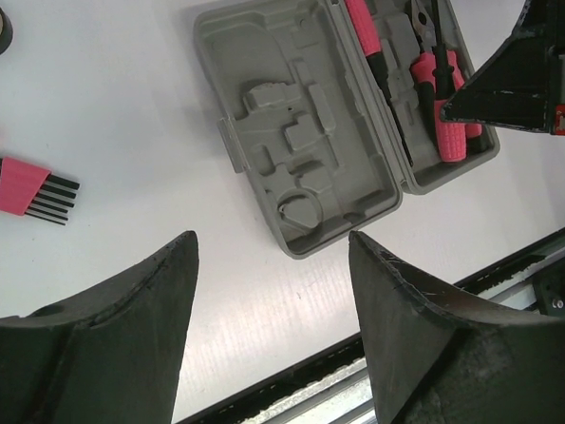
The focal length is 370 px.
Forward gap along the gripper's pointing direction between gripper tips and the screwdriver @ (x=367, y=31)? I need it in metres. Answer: 0.233
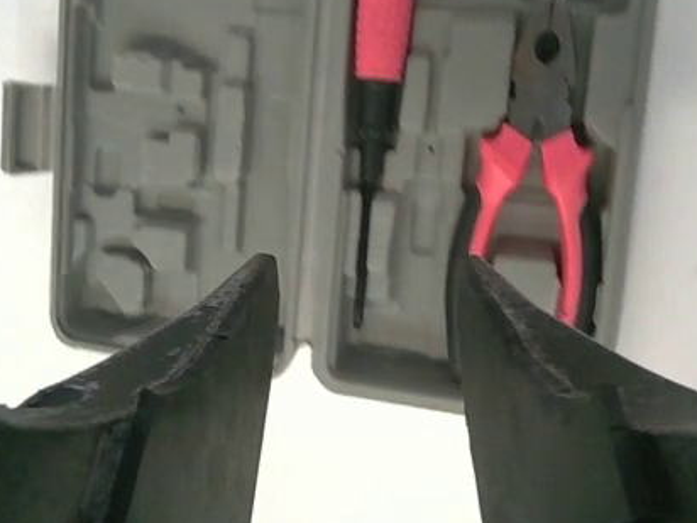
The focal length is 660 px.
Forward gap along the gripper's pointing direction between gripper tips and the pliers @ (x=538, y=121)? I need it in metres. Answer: 0.102
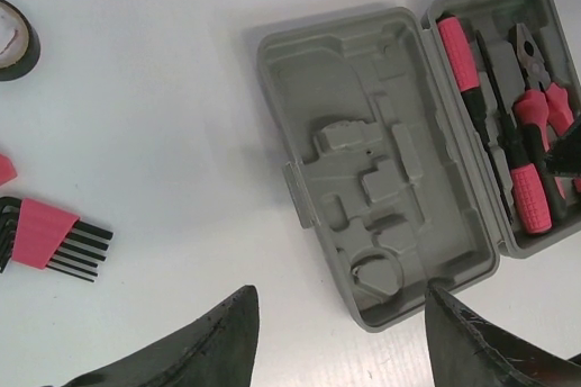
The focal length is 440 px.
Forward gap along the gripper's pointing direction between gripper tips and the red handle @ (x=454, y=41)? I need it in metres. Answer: 0.234
